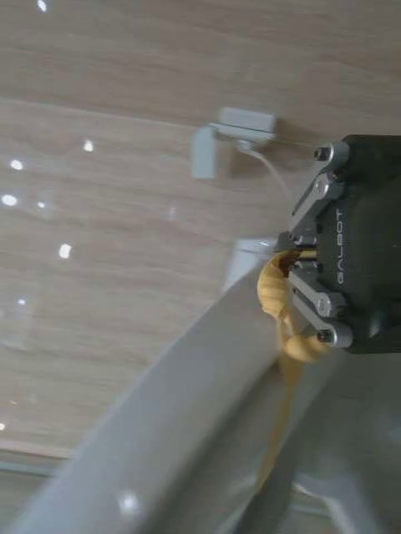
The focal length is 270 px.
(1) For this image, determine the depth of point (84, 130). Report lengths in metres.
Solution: 0.664m
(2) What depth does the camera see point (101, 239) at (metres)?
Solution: 0.692m
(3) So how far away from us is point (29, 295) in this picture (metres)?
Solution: 0.702m
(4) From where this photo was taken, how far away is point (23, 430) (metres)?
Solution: 0.726m
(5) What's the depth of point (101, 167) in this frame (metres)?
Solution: 0.676m
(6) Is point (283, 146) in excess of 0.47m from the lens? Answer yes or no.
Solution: yes
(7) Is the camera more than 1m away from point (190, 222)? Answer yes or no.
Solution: no
